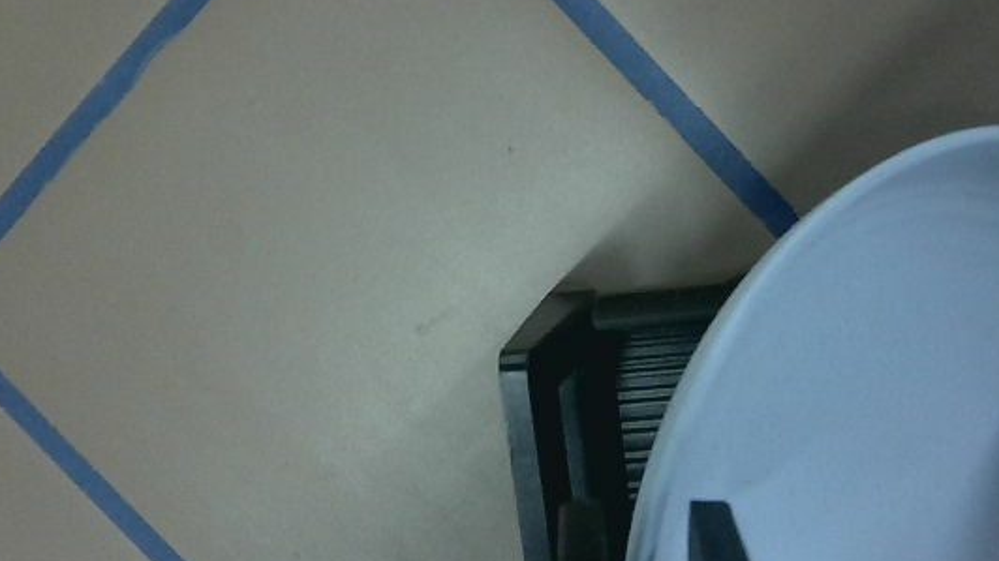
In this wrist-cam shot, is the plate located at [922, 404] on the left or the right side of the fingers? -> right
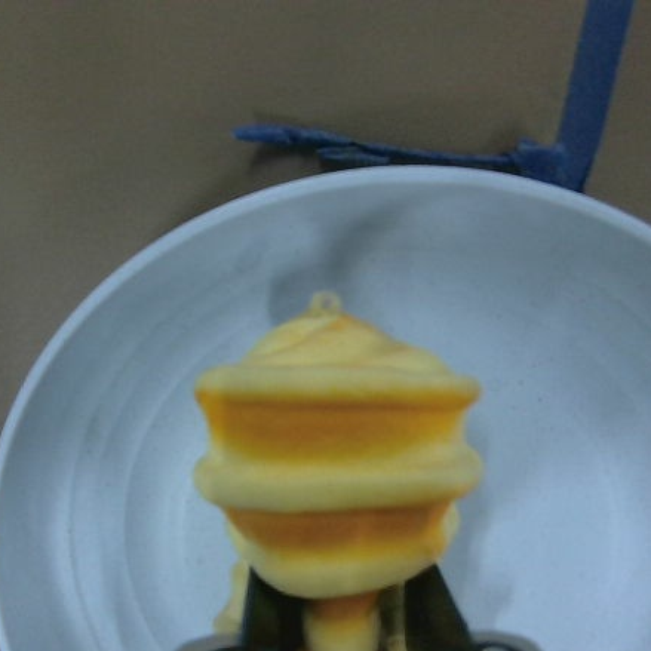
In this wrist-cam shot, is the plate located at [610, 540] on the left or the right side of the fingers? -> right
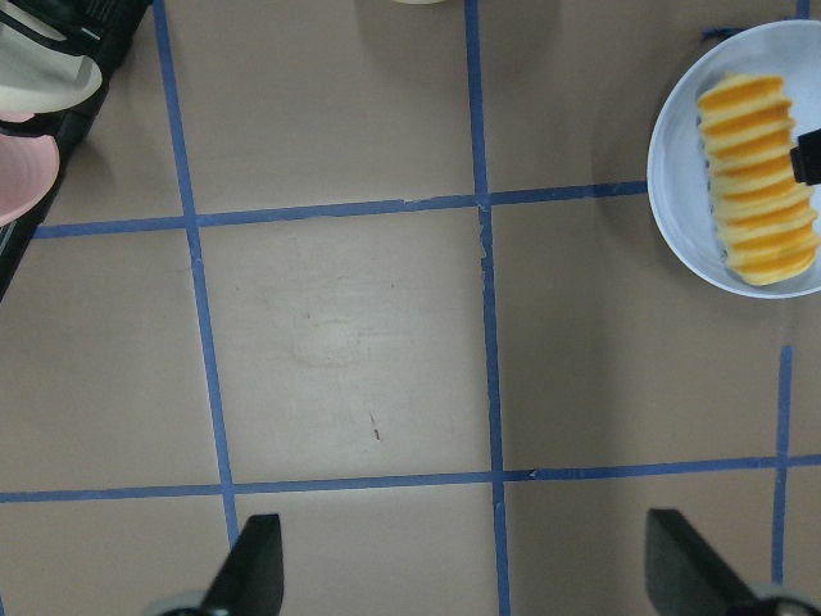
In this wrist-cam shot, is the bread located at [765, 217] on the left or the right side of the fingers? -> right
